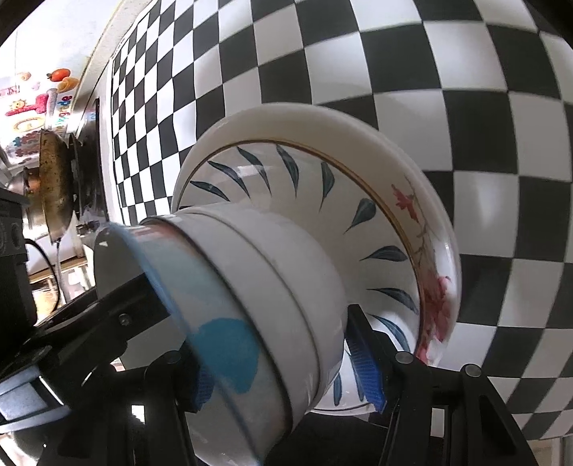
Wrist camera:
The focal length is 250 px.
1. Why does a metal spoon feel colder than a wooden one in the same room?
Metal conducts heat away from your hand faster than wood does.
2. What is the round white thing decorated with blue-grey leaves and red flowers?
A plate
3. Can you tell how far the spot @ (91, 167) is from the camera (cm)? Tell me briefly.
It's roughly 44.7 centimetres from the lens.
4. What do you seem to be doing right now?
Stacking or unstacking dishes
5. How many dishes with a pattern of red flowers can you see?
One
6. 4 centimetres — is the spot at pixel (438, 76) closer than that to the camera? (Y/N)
N
